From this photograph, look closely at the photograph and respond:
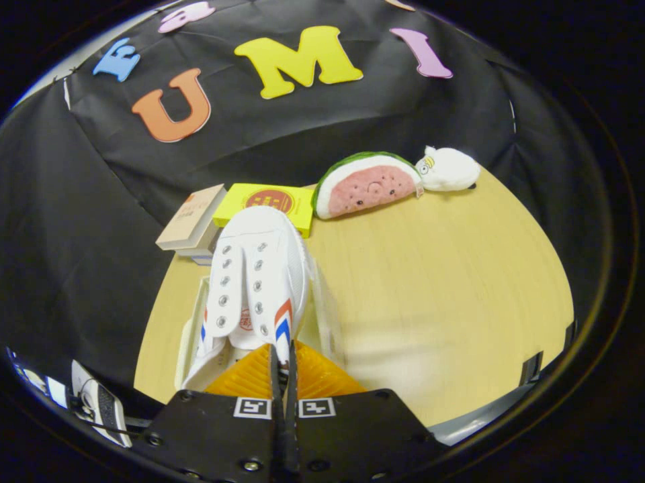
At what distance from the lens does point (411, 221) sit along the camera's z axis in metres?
0.51

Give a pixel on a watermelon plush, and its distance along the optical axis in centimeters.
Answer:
[367, 184], 49.7 centimeters

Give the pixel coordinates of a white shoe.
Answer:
(256,275)

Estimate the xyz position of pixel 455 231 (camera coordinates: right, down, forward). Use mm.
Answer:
(320, -30, 445)

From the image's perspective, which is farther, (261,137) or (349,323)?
(261,137)

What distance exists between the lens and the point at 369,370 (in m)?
0.29

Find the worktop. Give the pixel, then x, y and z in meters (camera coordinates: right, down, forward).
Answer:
(445, 288), at (0.239, 0.100, 0.357)

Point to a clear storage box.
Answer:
(193,329)

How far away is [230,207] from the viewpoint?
1.802ft

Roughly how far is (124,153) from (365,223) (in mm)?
1028

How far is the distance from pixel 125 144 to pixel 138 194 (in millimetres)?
299

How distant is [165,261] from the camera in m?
0.86

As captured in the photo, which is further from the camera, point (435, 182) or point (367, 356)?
point (435, 182)

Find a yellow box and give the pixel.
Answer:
[267, 201]

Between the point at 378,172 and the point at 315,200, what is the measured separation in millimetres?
184

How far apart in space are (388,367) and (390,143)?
77.8 centimetres

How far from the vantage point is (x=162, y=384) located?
0.946ft

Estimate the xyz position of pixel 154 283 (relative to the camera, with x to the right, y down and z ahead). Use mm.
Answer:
(-785, 229, 778)

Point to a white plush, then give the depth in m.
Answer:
(448, 169), 0.474 m

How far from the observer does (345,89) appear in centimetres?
53.9

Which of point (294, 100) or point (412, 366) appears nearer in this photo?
point (412, 366)

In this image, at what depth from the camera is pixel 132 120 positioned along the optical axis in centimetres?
46.8

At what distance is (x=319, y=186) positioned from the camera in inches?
21.23
